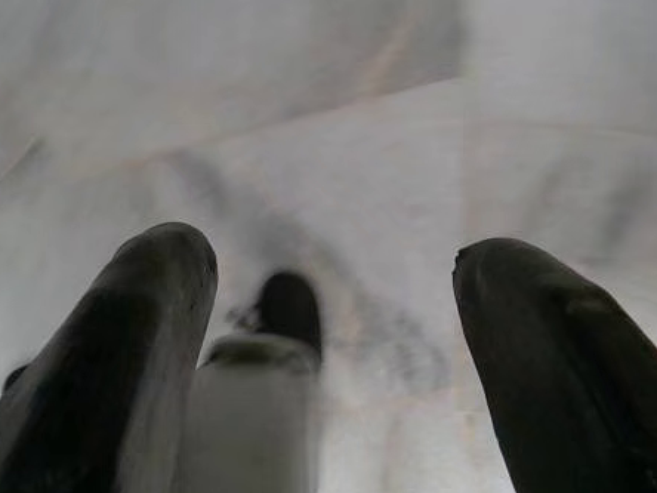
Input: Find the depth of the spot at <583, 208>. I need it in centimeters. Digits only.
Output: 66.1
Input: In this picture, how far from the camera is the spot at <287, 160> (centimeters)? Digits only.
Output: 65.6
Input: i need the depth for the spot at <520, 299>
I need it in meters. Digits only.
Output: 0.079
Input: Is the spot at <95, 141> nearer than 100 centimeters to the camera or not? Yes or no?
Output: Yes
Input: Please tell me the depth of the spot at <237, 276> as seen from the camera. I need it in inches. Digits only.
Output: 26.2
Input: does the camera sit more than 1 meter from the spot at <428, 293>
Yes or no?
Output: No
